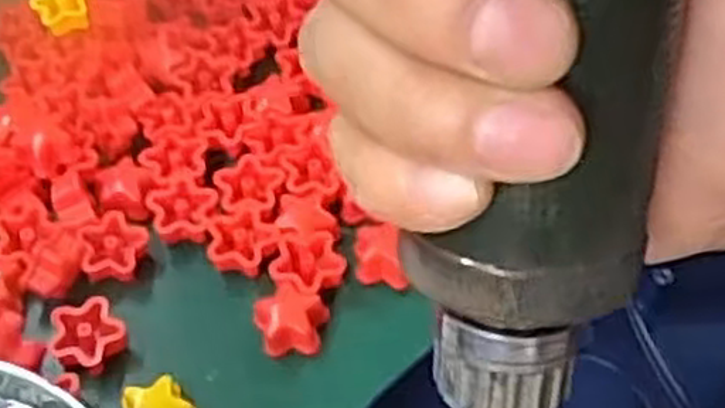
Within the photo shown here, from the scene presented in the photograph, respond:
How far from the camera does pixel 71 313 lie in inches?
13.86

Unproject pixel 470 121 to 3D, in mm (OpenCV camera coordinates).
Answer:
(15, -12, 147)

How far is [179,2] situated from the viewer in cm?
44.6

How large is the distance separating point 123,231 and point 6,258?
0.141ft

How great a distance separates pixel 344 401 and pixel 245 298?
54mm

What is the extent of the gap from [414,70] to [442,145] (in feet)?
0.039

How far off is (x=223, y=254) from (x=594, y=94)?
0.767 ft

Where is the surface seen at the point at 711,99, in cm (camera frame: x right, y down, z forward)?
(5.7, -1.7, 17.2)

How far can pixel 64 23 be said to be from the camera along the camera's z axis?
42.8 cm

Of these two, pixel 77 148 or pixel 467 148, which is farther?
pixel 77 148

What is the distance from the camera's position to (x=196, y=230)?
14.78 inches

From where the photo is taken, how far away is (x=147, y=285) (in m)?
0.378

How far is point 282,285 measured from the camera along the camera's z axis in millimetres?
360

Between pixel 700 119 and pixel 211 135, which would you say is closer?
pixel 700 119

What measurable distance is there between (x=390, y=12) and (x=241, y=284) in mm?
239

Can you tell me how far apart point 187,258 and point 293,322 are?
55 millimetres

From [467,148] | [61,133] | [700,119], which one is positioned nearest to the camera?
[467,148]

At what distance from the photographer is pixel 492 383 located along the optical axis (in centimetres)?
18.2

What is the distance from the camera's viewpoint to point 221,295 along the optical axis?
372 mm

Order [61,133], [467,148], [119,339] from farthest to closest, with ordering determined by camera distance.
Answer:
[61,133] → [119,339] → [467,148]

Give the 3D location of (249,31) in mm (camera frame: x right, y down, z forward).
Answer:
(-47, -72, 431)

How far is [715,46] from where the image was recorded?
0.167 meters

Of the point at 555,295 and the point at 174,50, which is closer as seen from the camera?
the point at 555,295
